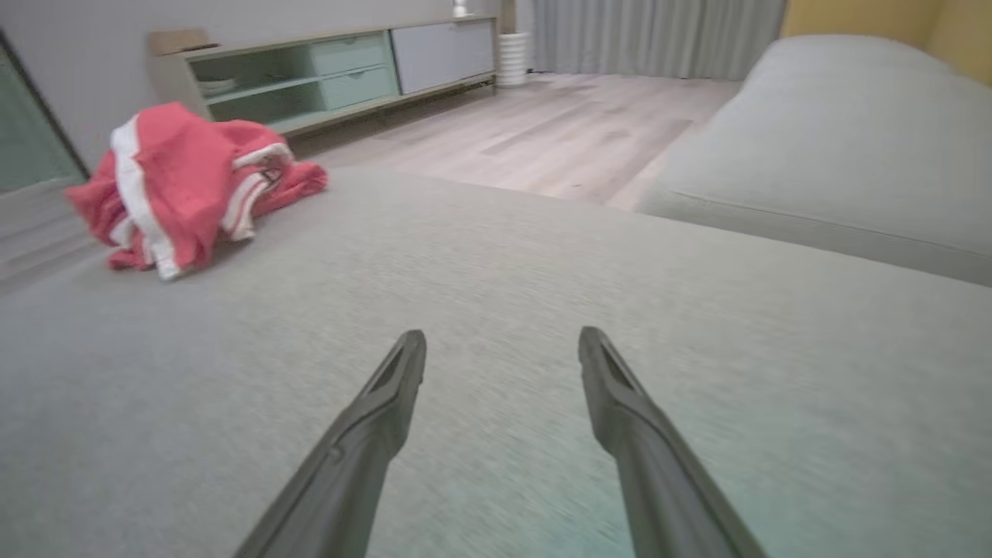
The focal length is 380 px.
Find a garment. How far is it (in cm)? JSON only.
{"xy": [179, 179], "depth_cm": 29.6}
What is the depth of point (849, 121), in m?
0.521
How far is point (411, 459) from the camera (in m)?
0.150
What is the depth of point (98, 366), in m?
0.223
